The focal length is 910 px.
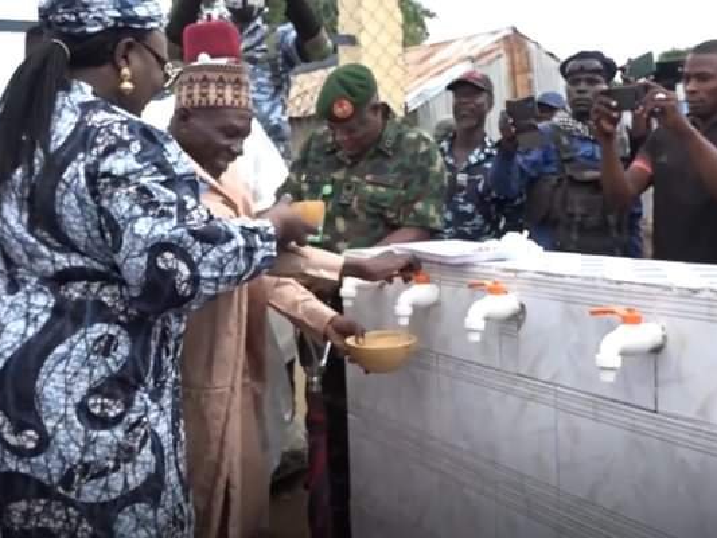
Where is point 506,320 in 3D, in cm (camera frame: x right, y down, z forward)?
(32, 11, 200)

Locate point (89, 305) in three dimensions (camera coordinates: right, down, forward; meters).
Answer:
(-0.47, 0.06, 1.60)

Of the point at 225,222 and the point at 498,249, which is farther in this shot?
the point at 498,249

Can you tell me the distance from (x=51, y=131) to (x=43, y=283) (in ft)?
0.87

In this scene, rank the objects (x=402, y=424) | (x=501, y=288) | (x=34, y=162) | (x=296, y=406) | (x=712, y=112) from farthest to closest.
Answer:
1. (x=296, y=406)
2. (x=712, y=112)
3. (x=402, y=424)
4. (x=501, y=288)
5. (x=34, y=162)

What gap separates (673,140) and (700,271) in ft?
4.13

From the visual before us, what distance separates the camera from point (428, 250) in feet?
7.38

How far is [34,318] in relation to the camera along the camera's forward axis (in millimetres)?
1583

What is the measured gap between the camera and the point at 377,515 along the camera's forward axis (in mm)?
2644

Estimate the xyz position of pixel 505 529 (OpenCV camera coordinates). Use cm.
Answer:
(34, 60, 210)

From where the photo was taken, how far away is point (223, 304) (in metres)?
2.25

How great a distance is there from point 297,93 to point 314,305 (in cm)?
403

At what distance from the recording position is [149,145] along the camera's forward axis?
1570 millimetres

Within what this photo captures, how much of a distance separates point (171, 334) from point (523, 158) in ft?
6.60

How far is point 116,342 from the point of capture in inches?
63.6

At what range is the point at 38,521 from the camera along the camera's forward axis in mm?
1617

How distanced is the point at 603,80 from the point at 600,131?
2.99ft

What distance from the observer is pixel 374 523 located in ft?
8.73

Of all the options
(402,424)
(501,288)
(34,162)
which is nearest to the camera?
(34,162)

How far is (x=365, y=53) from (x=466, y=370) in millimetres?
2299

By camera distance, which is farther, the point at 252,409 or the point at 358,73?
the point at 358,73

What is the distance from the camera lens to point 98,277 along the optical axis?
1597 mm

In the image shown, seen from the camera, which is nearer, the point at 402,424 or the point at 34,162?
the point at 34,162
